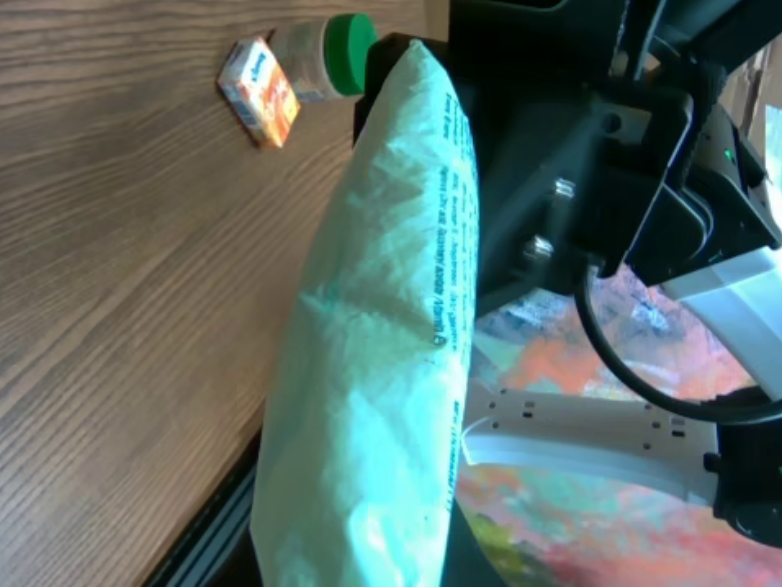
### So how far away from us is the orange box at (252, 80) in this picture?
16.2 in

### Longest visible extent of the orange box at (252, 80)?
3.2 in

